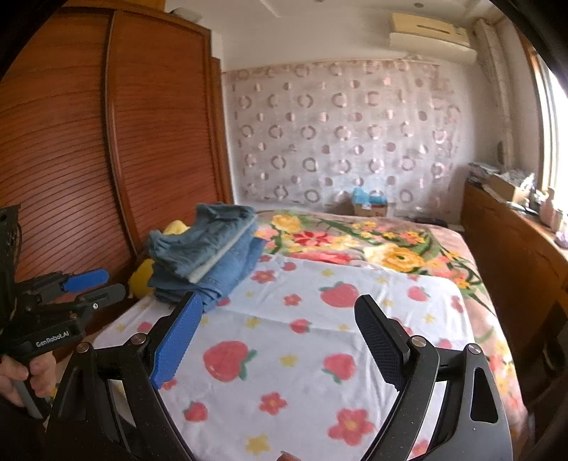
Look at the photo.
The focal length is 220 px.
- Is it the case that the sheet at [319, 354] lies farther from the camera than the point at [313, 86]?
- Nope.
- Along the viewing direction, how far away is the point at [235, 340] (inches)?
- About 13in.
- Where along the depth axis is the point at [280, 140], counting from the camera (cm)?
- Looks like 201cm.
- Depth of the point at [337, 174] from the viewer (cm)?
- Somewhere near 198cm.
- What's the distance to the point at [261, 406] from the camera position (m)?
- Maybe 0.22m.
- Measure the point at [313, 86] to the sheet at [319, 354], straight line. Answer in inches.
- That's roughly 82in.
